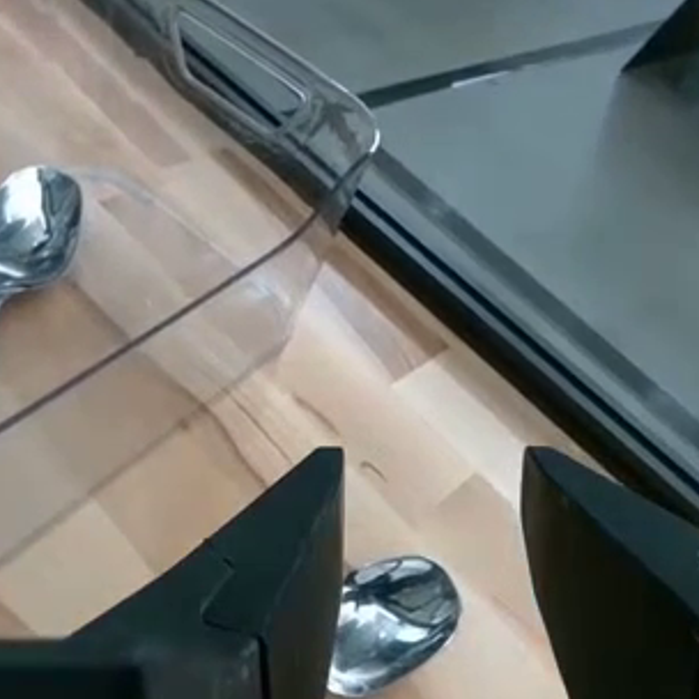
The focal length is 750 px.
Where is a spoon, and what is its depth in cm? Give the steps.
Position in the image: (401, 601)
Endpoints: (388, 684), (408, 557)
Size in the image = sqrt((408 - 388)**2 + (684 - 557)**2) = 129 px
Physical size ~ 4.2 cm
Depth = focal length * physical size / size in the image = 750 * 4.2 / 129 = 24.4 cm
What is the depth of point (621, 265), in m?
1.957
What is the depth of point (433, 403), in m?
0.341
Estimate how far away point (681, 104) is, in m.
2.652
